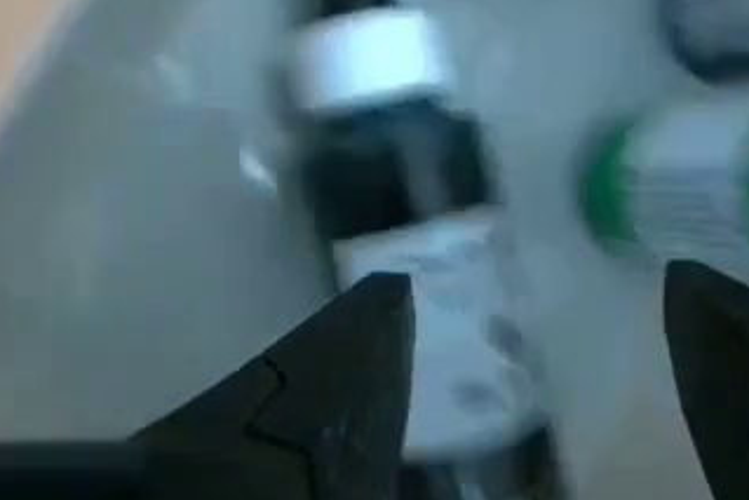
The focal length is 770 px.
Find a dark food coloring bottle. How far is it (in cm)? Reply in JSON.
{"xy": [395, 165], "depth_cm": 12.7}
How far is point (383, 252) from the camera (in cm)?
12.7
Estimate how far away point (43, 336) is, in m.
0.14
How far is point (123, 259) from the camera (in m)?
0.14
